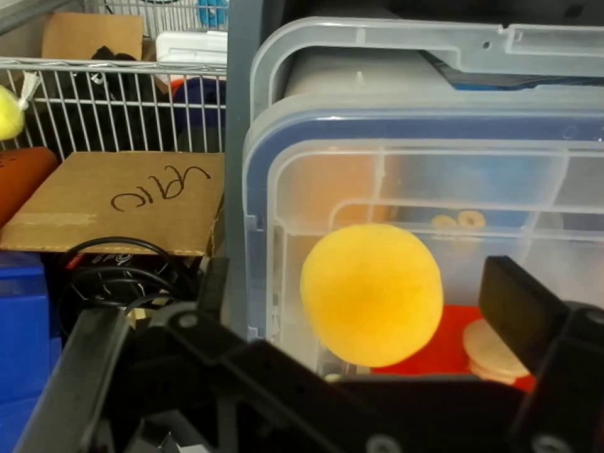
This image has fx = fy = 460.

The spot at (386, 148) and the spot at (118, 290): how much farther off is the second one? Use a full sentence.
From the camera, the spot at (118, 290) is more distant than the spot at (386, 148) by 22.3 cm.
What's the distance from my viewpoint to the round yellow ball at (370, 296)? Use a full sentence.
From the viewpoint of this photo, the round yellow ball at (370, 296) is 20.3 cm away.
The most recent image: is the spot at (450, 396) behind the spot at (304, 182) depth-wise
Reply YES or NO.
NO
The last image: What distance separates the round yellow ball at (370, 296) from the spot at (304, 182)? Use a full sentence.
Measured point to point, the round yellow ball at (370, 296) and the spot at (304, 182) are 6.5 cm apart.
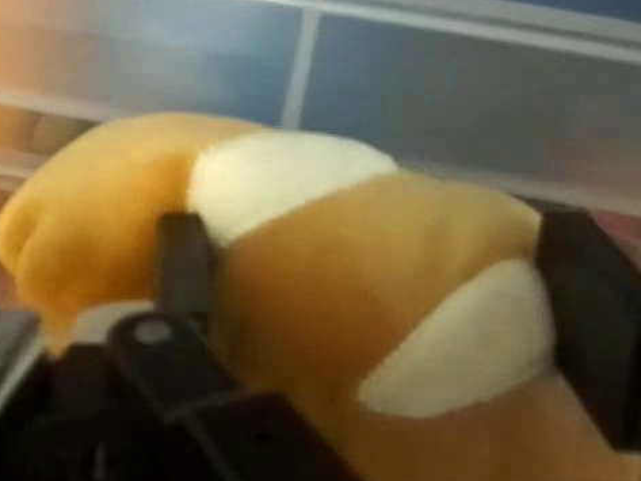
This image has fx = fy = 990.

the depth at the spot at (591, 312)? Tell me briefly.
The spot at (591, 312) is at a depth of 15.3 cm.
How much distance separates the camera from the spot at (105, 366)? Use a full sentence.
The distance between the lens and the spot at (105, 366) is 12.2 cm.
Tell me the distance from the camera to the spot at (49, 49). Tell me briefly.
The spot at (49, 49) sits 17.9 cm from the camera.
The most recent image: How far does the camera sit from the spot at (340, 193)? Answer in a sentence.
The distance from the camera to the spot at (340, 193) comes out to 16.8 cm.
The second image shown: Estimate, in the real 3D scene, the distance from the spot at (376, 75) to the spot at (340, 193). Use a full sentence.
Going straight from the spot at (376, 75) to the spot at (340, 193) covers 2.6 cm.
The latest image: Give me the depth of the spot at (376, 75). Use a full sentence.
The z-distance from the camera to the spot at (376, 75) is 18.1 cm.
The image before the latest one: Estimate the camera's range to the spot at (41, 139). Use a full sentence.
Along the camera's viewing axis, the spot at (41, 139) is 60.1 cm out.
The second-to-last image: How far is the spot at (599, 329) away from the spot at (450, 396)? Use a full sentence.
Taking depth into account, the spot at (599, 329) and the spot at (450, 396) are 4.7 cm apart.
